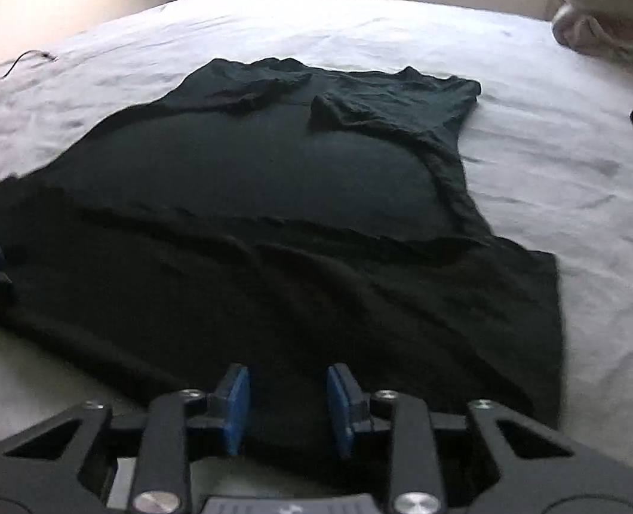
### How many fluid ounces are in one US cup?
8 fluid ounces

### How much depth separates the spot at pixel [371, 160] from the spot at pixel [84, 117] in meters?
Approx. 0.125 meters

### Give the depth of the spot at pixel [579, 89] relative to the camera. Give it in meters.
Approx. 0.497 meters

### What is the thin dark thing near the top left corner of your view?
It looks like a short piece of dark cord or wire.

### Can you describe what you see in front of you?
A dark piece of clothing is spread out on a pale, wrinkled sheet, with part of it folded over. My two gripper fingers, with blue inner pads, reach in from the bottom. A thin dark cord lies near the upper left, and some bundled fabric sits in the upper right corner.

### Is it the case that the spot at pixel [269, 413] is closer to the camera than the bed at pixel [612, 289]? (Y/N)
Y

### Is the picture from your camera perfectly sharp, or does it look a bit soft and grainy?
It looks a bit soft and grainy.

